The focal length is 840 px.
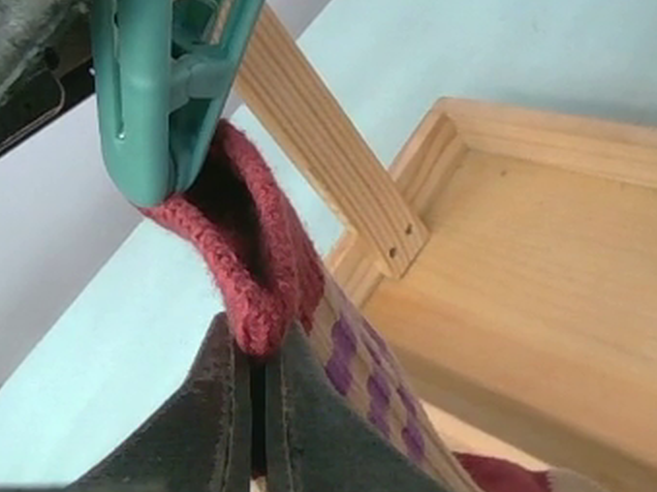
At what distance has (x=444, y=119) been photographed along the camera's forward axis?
0.656 meters

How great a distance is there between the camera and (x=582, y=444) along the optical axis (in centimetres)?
49.2

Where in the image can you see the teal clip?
(167, 26)

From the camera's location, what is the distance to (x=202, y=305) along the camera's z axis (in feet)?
2.470

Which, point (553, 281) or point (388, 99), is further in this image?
point (388, 99)

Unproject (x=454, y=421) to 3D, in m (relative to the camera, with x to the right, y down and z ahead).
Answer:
(0.072, 0.102, 0.493)

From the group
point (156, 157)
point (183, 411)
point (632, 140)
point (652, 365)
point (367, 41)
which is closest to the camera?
point (183, 411)

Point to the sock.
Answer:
(254, 229)

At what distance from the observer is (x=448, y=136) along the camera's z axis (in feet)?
2.169

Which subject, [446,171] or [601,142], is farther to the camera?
[446,171]

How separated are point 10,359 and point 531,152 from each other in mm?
626

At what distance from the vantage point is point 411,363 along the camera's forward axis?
0.591 meters

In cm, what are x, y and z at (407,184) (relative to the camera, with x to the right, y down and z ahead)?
(5.9, -4.7, 64.7)

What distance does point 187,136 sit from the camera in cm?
13.1

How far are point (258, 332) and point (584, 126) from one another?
0.493 metres

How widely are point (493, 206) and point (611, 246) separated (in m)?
0.099

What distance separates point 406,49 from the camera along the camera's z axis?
0.813 metres

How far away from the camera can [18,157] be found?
85.7 cm

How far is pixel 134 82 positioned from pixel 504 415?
44.8 centimetres
